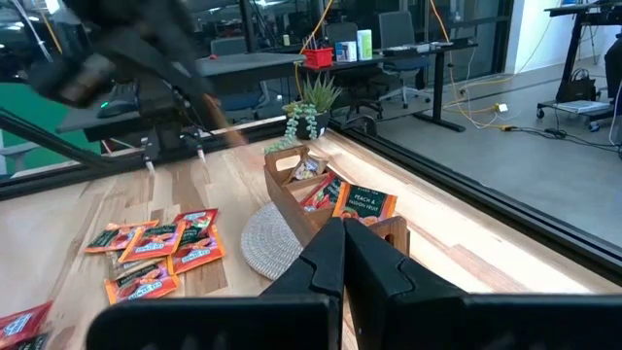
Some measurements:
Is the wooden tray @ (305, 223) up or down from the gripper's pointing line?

down

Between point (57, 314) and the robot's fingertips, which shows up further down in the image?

point (57, 314)

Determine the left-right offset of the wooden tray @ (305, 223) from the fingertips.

2.4cm left

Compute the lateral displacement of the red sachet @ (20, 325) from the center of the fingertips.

30.1cm left

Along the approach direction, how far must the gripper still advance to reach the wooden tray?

about 20.2cm

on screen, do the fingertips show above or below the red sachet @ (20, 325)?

above

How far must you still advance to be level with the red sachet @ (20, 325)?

about 13.7cm

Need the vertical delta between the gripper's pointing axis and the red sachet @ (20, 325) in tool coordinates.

18.7cm down

